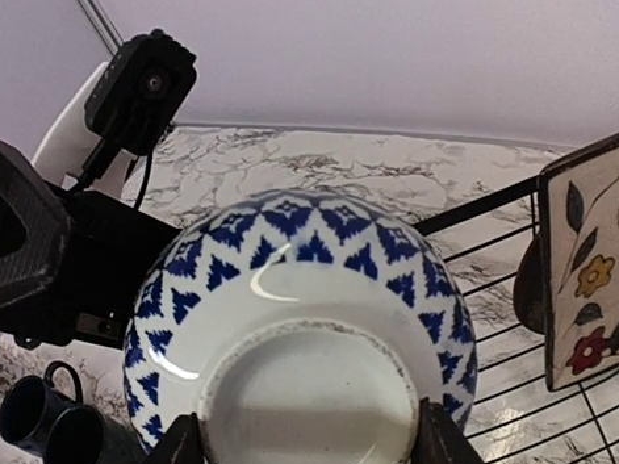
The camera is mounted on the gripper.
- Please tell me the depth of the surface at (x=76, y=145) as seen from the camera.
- 18.1 centimeters
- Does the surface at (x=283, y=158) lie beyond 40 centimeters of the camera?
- yes
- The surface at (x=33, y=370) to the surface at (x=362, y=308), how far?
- 67.2 centimeters
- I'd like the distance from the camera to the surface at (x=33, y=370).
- 57.9 centimeters
